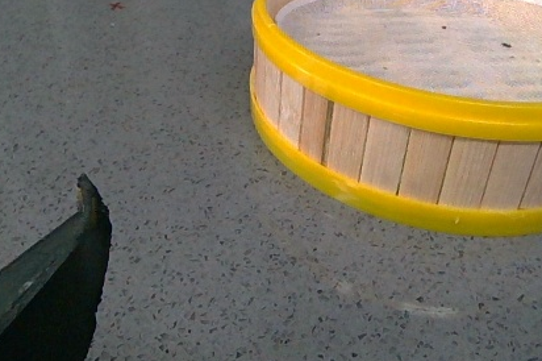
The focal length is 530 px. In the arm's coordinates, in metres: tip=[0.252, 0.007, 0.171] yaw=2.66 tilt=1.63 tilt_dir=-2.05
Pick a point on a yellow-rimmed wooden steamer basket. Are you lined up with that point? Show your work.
Yellow-rimmed wooden steamer basket: pixel (437, 161)
Spot straight below the gripper: below the picture
Gap right in the picture ≈ 0.059 m
Gap up in the picture ≈ 0.103 m
Picture right, in the arm's axes = (cos(yaw), sin(yaw)) = (cos(2.66), sin(2.66)) = (-0.886, 0.463)
Picture up, in the arm's axes = (-sin(yaw), cos(yaw)) = (-0.463, -0.886)
Move = gap right × picture right + gap up × picture up = 0.059 × (-0.886, 0.463) + 0.103 × (-0.463, -0.886) = (-0.100, -0.064) m
Target = tip + move = (0.252, 0.007) + (-0.100, -0.064) = (0.152, -0.057) m
Length of the move = √((-0.100)² + (-0.064)²) = 0.119 m
Lined up (within 0.02 m)? 0.119 ≥ 0.02, so no
